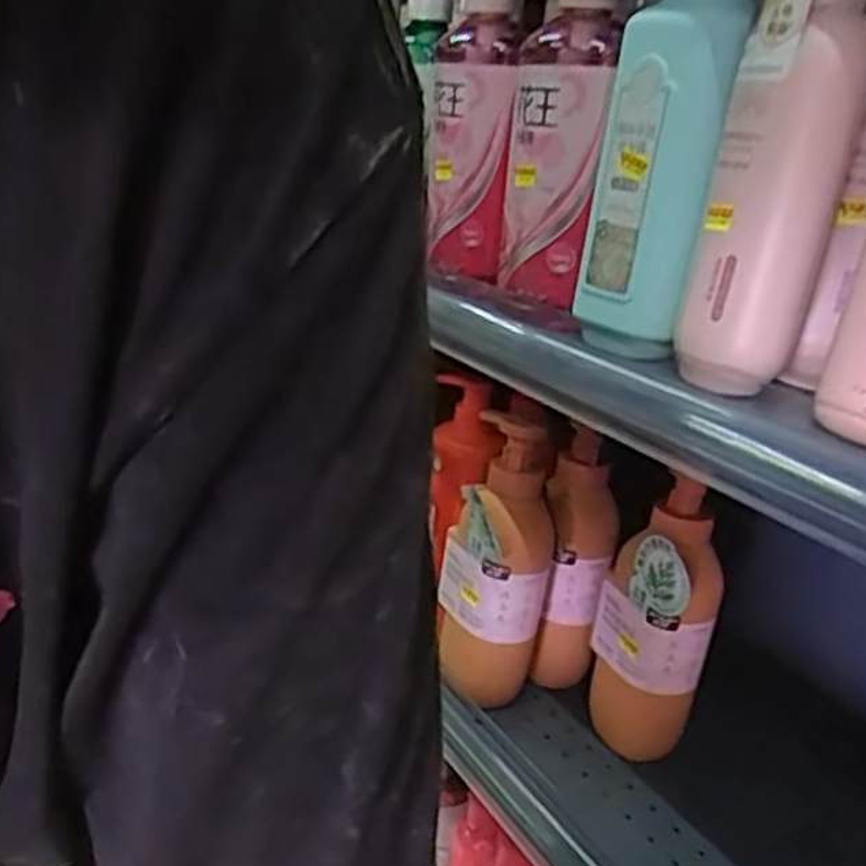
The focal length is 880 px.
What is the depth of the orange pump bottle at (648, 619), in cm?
68.6
